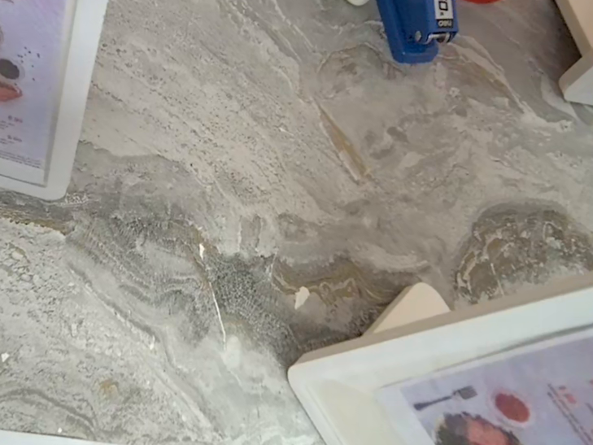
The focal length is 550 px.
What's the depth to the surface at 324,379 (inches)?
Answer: The range from the camera to the surface at 324,379 is 10.9 in.
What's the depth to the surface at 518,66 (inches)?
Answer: The range from the camera to the surface at 518,66 is 16.6 in.
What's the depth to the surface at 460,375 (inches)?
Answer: The range from the camera to the surface at 460,375 is 8.8 in.
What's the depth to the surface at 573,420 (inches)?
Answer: The range from the camera to the surface at 573,420 is 8.2 in.
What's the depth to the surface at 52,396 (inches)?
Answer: The range from the camera to the surface at 52,396 is 9.7 in.
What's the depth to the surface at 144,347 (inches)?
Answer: The range from the camera to the surface at 144,347 is 10.6 in.
